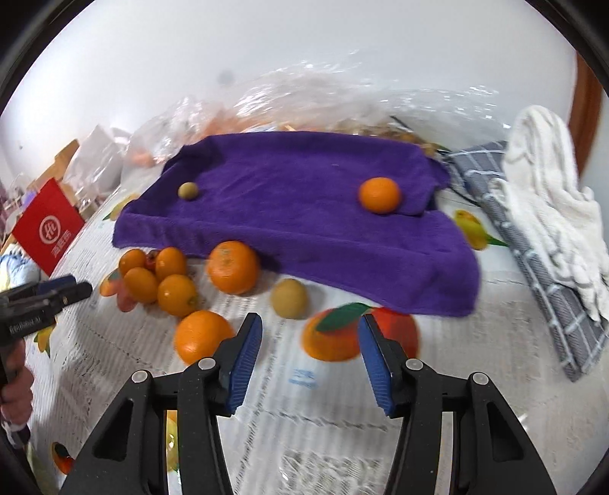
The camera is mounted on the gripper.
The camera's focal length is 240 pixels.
Quick one: is the green-yellow fruit under 5 cm wide?
=> Yep.
The green-yellow fruit and the purple towel: which of them is farther from the lens?
=> purple towel
